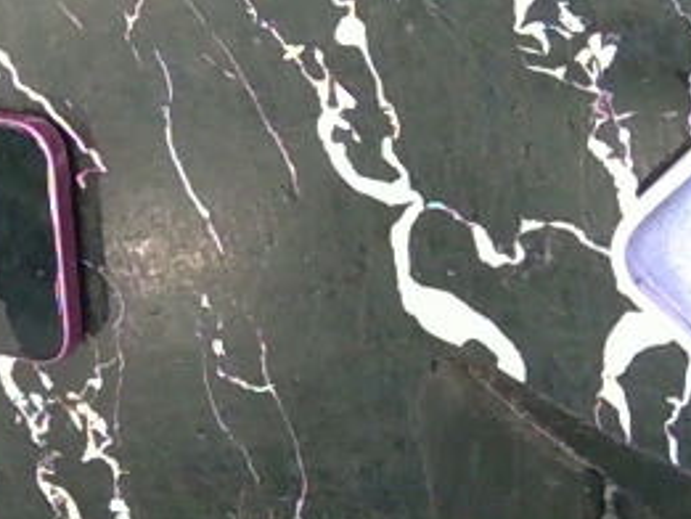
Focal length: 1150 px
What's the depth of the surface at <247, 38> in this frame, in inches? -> Maybe 10.7 inches.
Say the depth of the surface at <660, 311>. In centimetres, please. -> Roughly 25.7 centimetres.
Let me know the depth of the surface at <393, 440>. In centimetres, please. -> It's 29.6 centimetres away.
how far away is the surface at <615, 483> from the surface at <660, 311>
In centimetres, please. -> It comes to 16.1 centimetres.
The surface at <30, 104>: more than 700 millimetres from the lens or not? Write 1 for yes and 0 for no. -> 0
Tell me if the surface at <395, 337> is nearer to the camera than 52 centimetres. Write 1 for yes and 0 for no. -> 1
